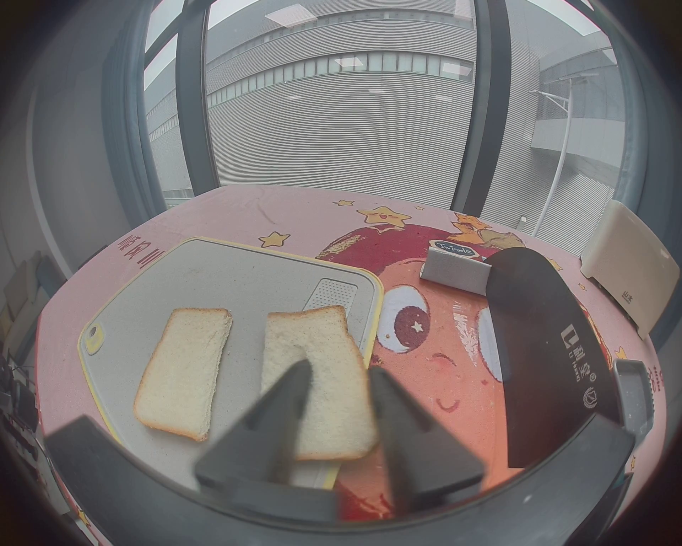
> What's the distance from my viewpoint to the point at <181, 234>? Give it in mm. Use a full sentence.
The camera is separated from the point at <181, 234> by 230 mm.
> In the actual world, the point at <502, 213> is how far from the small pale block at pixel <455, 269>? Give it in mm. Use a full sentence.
The distance separating the point at <502, 213> and the small pale block at pixel <455, 269> is roughly 740 mm.
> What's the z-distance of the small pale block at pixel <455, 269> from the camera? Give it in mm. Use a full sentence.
Seen from the camera, the small pale block at pixel <455, 269> lies at a depth of 144 mm.
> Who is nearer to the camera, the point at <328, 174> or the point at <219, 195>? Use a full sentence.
From the camera's viewpoint, the closer of the point at <328, 174> and the point at <219, 195> is the point at <219, 195>.
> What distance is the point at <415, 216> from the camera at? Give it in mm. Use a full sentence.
The distance from the camera to the point at <415, 216> is 284 mm.
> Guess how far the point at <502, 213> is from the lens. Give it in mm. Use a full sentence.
The depth of the point at <502, 213> is 576 mm.
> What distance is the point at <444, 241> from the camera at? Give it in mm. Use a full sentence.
The point at <444, 241> appears at a camera distance of 224 mm.
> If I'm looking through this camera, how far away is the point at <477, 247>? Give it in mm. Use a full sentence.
Seen from the camera, the point at <477, 247> lies at a depth of 216 mm.
